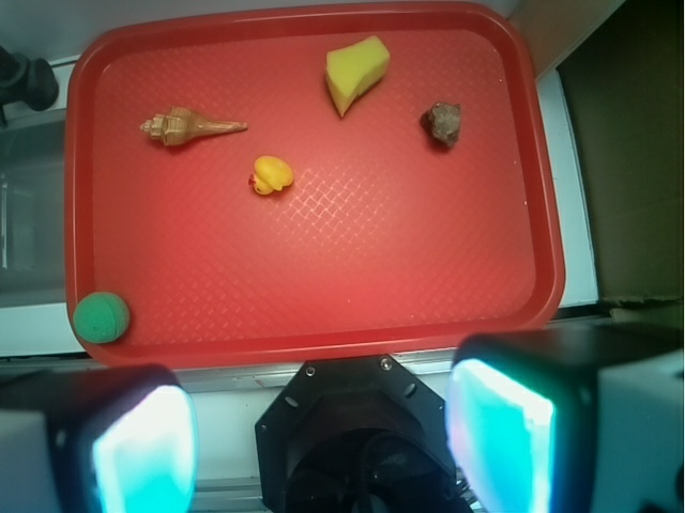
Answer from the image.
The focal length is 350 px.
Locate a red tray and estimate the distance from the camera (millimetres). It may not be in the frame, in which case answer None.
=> (320, 331), 296 mm
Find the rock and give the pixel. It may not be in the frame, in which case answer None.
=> (443, 123)
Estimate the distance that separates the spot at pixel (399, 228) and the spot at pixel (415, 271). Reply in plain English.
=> The estimated distance from the spot at pixel (415, 271) to the spot at pixel (399, 228) is 40 mm.
